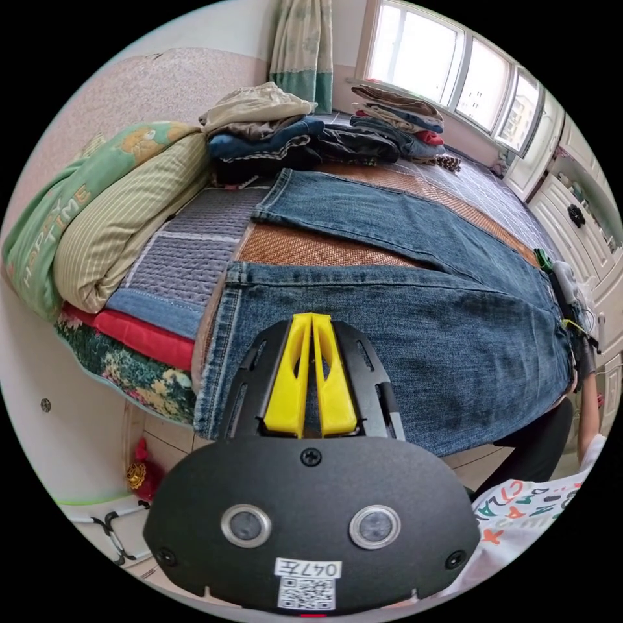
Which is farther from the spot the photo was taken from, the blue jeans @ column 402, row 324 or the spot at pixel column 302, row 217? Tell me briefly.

The spot at pixel column 302, row 217 is deeper.

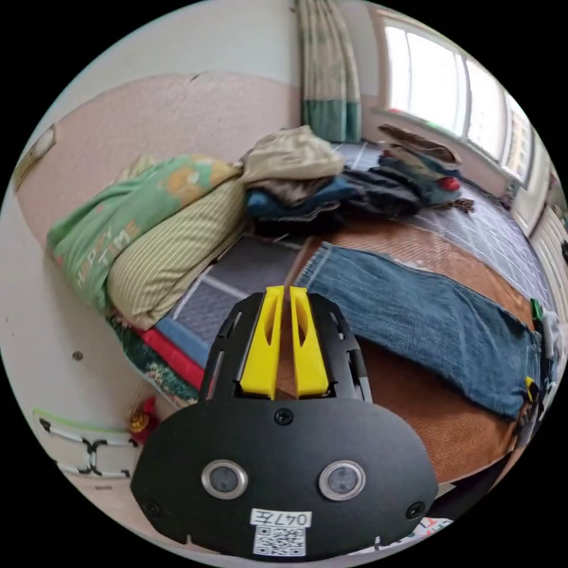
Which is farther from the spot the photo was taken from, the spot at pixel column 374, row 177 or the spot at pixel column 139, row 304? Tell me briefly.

The spot at pixel column 374, row 177 is deeper.

